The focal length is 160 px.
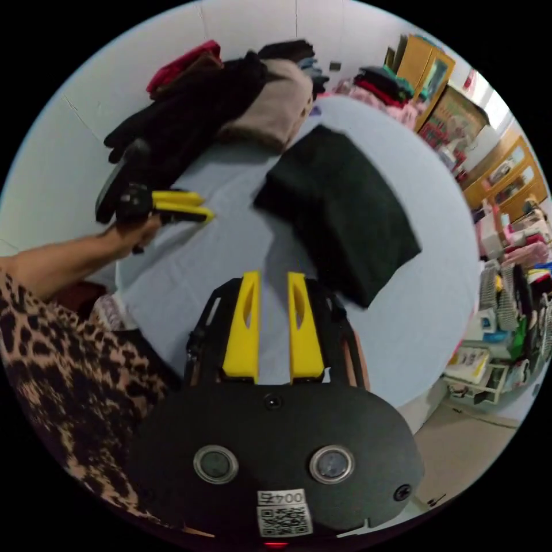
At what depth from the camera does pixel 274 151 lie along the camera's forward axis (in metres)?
0.20

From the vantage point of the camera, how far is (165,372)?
5.66 inches
